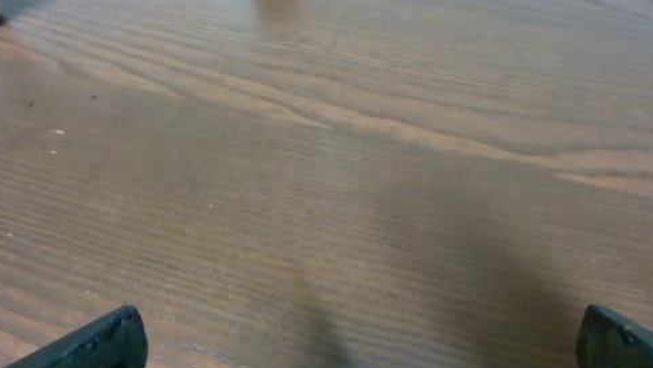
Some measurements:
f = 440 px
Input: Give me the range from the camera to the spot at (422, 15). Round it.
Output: I'd say 15 in.
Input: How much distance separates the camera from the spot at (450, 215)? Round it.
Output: Somewhere near 9 in.
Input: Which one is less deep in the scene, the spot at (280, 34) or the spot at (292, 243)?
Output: It's the spot at (292, 243).
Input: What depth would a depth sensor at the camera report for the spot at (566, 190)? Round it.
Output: Roughly 10 in.
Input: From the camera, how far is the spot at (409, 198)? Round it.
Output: Somewhere near 10 in.
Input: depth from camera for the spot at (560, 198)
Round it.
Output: It's 9 in away.
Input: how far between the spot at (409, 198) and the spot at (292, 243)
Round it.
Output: It comes to 3 in.
